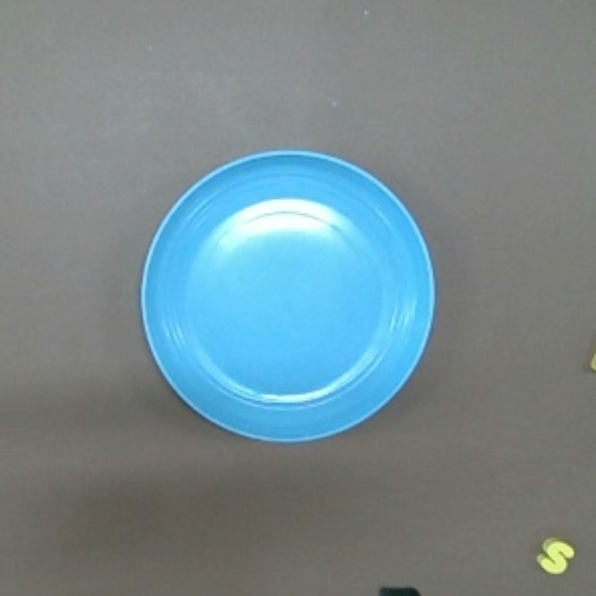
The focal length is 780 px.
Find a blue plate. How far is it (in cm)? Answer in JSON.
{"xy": [288, 280], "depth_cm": 54.6}
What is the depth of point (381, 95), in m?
0.541
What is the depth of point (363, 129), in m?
0.543
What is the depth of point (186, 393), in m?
0.536
